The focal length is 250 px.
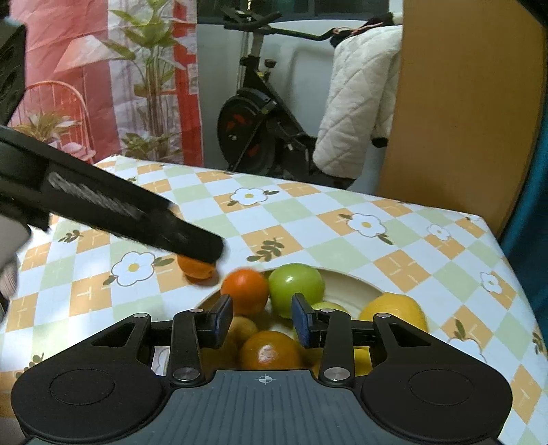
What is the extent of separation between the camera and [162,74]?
0.830m

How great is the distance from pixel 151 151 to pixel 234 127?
1.592 ft

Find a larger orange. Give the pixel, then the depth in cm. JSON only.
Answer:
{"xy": [269, 351], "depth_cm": 14.4}

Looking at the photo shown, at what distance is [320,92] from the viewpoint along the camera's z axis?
1.142m

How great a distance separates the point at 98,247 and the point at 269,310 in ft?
0.797

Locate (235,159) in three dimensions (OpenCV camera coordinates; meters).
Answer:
(-0.162, -0.446, 1.378)

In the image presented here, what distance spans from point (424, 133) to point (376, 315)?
1.605 feet

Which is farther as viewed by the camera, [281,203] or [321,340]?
[281,203]

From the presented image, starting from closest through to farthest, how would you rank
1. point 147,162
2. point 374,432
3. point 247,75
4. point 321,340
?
point 374,432, point 321,340, point 147,162, point 247,75

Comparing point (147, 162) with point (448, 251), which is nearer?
point (448, 251)

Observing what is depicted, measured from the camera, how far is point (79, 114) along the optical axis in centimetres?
68.4

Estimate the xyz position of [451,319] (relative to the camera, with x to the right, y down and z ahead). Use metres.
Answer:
(0.194, 0.082, 0.204)

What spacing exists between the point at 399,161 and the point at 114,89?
98.9cm

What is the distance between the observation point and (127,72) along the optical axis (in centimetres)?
72.8

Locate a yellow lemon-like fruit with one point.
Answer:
(397, 310)

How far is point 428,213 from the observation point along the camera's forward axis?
369 millimetres

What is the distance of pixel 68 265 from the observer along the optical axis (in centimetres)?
26.1

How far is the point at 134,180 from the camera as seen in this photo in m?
0.449

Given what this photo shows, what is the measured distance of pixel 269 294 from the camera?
20.1 centimetres

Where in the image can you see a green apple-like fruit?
(296, 286)
